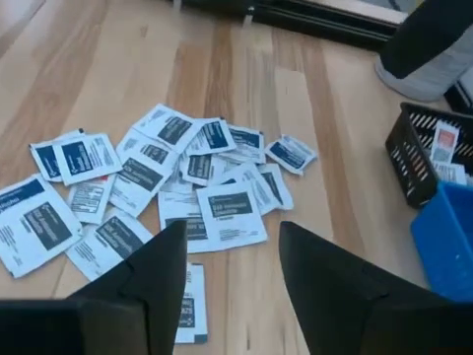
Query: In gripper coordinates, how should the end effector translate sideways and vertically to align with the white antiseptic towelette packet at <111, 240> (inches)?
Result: Shift 3.2 in to the left and 3.0 in down.
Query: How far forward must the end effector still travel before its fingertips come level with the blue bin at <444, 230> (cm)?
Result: 13.7 cm.
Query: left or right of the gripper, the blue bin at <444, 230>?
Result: Confirmed: right.
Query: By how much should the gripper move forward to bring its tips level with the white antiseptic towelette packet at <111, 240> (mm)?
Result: About 118 mm along the axis.
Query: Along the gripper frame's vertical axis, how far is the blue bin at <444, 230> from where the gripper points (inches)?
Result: The TCP, moving up or down in the tool frame to center on the blue bin at <444, 230>, needs to go 3.1 in down.
